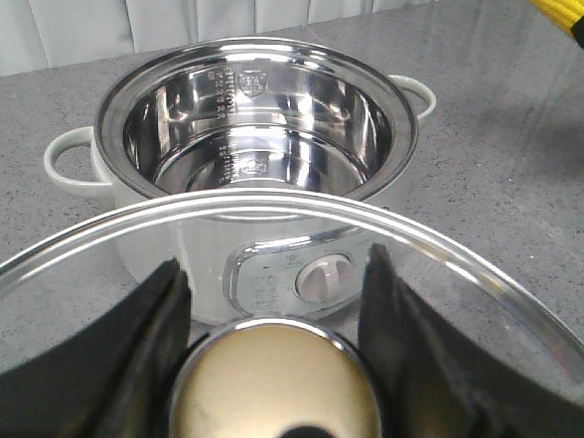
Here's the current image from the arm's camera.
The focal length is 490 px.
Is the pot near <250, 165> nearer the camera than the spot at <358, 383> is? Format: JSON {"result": false}
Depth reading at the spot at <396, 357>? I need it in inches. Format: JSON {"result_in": 3.9}
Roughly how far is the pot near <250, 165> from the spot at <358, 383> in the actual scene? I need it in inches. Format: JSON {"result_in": 15.1}
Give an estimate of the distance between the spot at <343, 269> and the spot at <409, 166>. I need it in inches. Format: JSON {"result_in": 3.2}
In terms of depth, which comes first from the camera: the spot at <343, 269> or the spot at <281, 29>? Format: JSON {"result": "spot at <343, 269>"}
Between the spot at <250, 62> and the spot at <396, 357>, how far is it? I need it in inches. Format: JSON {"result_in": 15.2}
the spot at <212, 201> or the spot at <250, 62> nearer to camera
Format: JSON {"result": "spot at <212, 201>"}
